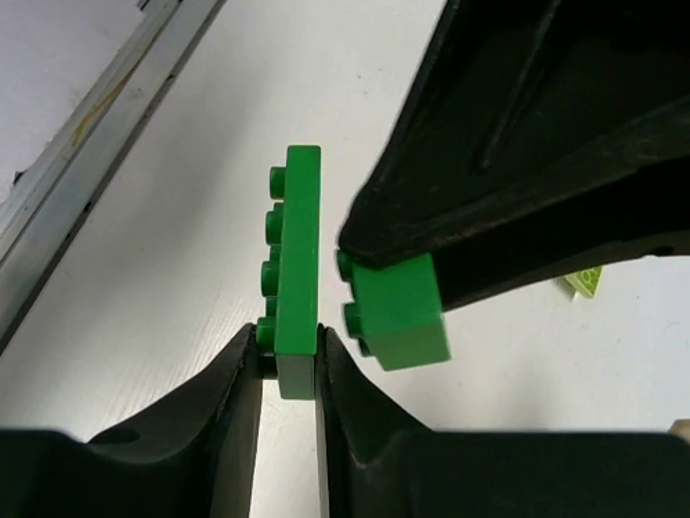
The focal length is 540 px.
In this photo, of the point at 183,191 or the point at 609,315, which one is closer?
the point at 183,191

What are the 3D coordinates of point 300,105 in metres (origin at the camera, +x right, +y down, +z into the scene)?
(-0.035, -0.121, 0.430)

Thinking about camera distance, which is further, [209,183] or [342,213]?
[342,213]

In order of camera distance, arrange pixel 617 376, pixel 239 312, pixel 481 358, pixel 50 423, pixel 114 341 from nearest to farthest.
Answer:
pixel 50 423
pixel 114 341
pixel 239 312
pixel 481 358
pixel 617 376

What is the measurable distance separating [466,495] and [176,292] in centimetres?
32.5

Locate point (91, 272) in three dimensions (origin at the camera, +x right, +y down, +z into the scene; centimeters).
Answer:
(-15.0, 0.8, 31.2)

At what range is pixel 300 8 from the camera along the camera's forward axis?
457mm

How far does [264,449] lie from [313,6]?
361mm

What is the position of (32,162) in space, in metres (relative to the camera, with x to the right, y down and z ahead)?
(-0.184, -0.057, 0.308)

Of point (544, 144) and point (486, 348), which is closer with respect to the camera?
point (544, 144)

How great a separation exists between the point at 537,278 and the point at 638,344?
51.0cm

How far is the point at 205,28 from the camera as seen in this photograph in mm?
401

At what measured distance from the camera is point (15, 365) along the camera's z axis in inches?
10.93

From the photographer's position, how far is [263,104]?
410 mm

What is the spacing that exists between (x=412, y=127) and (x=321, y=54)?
0.349m

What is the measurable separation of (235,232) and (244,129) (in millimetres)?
81

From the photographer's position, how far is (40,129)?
12.40 inches

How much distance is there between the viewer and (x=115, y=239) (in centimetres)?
32.5

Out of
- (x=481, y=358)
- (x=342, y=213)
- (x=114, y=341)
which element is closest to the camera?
(x=114, y=341)

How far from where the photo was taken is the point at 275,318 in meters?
0.128

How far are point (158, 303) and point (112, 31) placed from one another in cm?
18.6

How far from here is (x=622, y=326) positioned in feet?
1.919

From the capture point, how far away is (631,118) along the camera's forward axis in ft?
0.397
